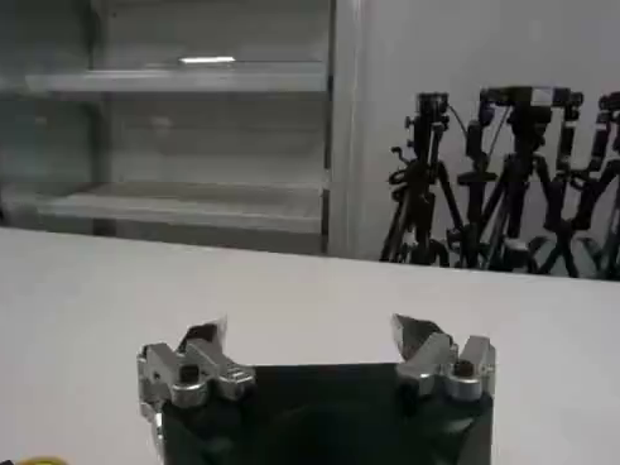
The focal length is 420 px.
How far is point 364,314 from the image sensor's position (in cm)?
46.4

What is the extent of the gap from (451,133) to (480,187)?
1.465 ft

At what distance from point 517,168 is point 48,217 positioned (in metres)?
1.428

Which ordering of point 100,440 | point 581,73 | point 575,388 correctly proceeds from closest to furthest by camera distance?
point 100,440, point 575,388, point 581,73

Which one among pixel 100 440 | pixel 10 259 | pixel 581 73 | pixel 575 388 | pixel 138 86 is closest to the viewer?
pixel 100 440

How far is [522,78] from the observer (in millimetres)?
1442

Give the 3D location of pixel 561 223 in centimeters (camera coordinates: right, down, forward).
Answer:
(72.6, -2.7, 121.3)

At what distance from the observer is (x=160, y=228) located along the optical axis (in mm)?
1563

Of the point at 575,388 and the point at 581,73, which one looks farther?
the point at 581,73

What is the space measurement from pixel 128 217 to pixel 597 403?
3.845ft

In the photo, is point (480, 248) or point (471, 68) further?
point (471, 68)

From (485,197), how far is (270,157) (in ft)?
2.310

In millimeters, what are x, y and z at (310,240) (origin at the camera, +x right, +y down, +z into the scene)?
(-1, 29, 1444)

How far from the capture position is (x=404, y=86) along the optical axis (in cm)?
149.6

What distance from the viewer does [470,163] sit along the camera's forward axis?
1494 millimetres

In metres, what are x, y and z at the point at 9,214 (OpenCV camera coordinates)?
(-0.875, -0.053, 1.191)

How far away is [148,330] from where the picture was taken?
0.416 metres

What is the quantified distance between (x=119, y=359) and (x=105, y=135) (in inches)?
55.37

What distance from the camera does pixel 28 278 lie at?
539 mm

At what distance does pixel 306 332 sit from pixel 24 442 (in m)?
0.243

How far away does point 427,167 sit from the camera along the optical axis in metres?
1.080

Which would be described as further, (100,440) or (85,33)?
(85,33)

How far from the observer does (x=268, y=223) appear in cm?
110.5
